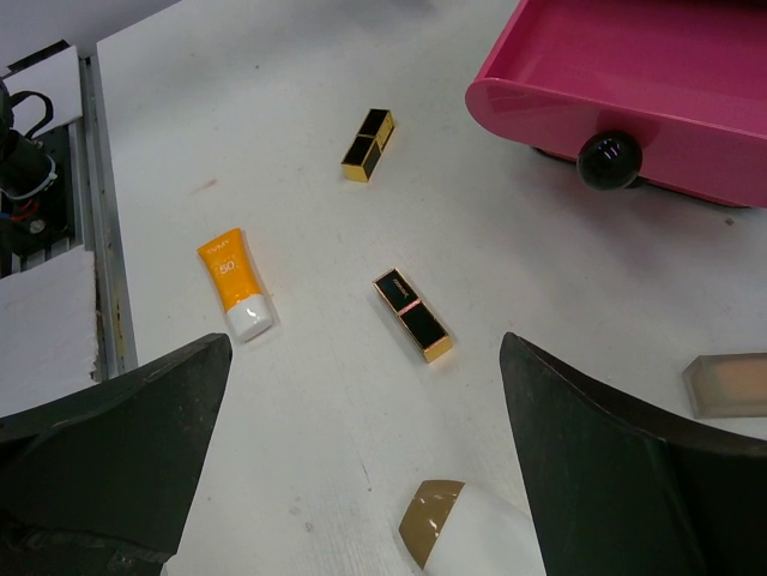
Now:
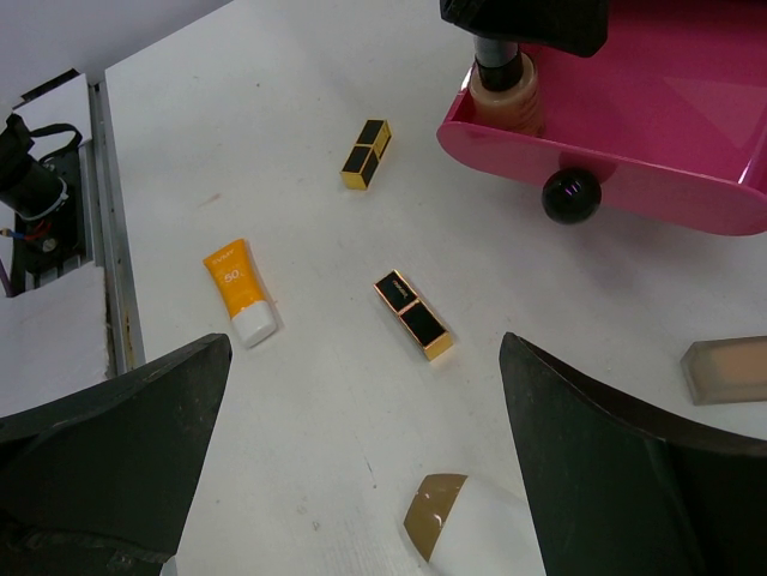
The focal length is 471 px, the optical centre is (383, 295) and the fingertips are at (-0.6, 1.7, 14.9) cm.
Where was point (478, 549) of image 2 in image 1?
[474, 557]
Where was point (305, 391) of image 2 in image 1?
[300, 390]
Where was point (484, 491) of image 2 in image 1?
[482, 499]
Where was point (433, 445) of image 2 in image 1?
[430, 450]
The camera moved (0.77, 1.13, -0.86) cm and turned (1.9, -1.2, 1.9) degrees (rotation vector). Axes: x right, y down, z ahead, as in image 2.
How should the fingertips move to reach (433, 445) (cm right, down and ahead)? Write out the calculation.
Same point in image 1: (430, 450)
Lens distortion: small
With the camera's turn undone = (430, 450) rotated by (-1.9, 1.2, -1.9) degrees = (446, 466)
Shift in y = 466 − 445 = 21 px
Pixels from centre = 466 − 295 = 171 px
Depth = (focal length × move down − pixels from centre × move ahead) ÷ shift = (471 × 1.13 − 171 × (-0.86)) ÷ 21 = (532.23 − (-147.06)) ÷ 21 = 679.29 ÷ 21 = 32.3 cm
Right of the camera = (x − centre x) × depth ÷ focal length = (433 − 383) × 32.3 ÷ 471 = 3.4 cm
Down from the camera = (y − centre y) × depth ÷ focal length = (445 − 295) × 32.3 ÷ 471 = 10.3 cm
From the fingertips = (right, down, depth) − fingertips = (3.4, 10.3, 32.3) − (-0.6, 1.7, 14.9) = (4.0, 8.6, 17.4) cm
Between the fingers? no
